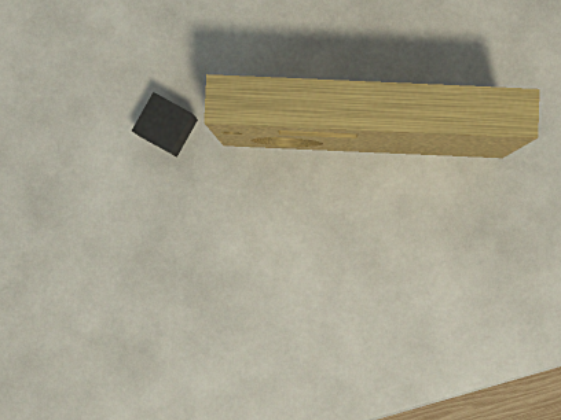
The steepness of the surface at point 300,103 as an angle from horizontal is 0 degrees.
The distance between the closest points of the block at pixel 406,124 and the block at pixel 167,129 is 0.018 m.
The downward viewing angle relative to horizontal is 86 degrees.
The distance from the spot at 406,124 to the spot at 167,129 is 0.167 m.
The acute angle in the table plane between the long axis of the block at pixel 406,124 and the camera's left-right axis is 3 degrees.
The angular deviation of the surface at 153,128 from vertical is 90 degrees.
